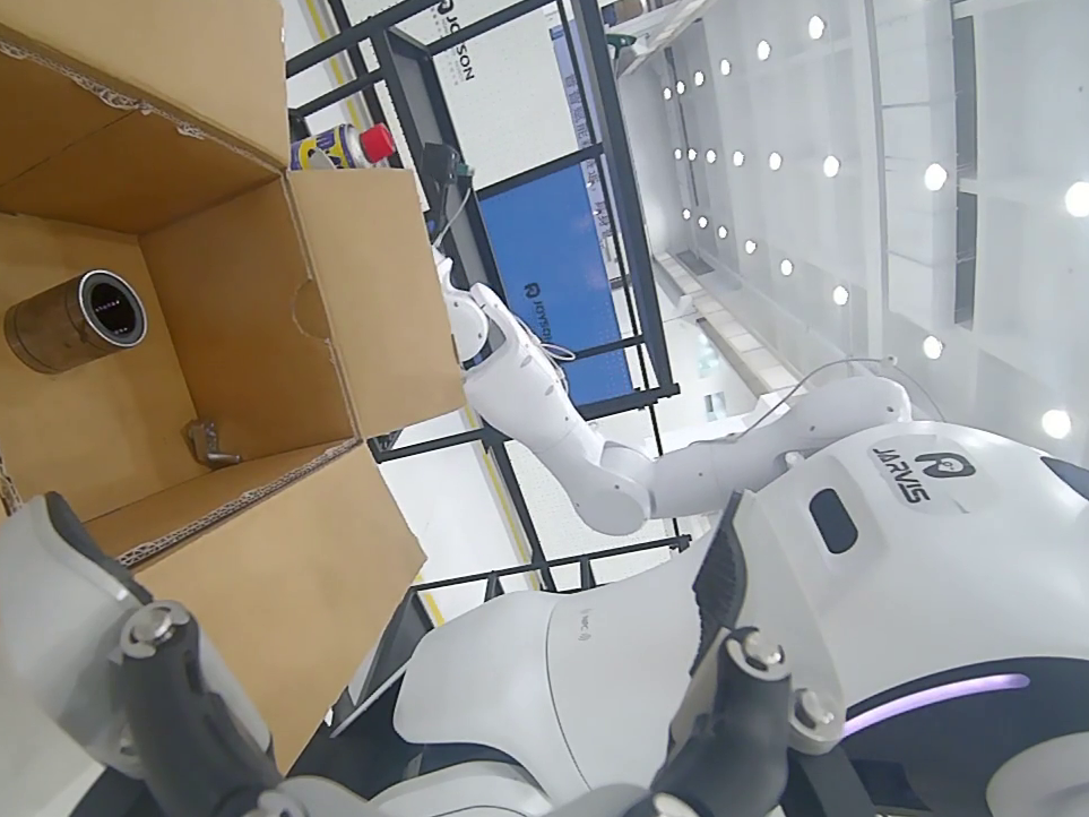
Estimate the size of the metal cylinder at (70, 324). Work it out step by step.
Actual span ≈ 8.6 cm
Opposite edges: (11, 348), (139, 298)
Span in the image = sqrt((139 - 11)^2 + (348 - 298)^2) = 137 px
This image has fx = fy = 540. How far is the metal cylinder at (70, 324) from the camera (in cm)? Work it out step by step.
Depth = focal length * actual span / span in the image = 540 * 8.6 / 137 = 33.9 cm
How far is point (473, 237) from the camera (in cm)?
119.9
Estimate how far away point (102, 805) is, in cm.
7.6
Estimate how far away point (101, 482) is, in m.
0.38
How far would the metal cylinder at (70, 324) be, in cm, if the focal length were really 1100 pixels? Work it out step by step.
Depth = focal length * actual span / span in the image = 1100 * 8.6 / 137 = 69.1 cm
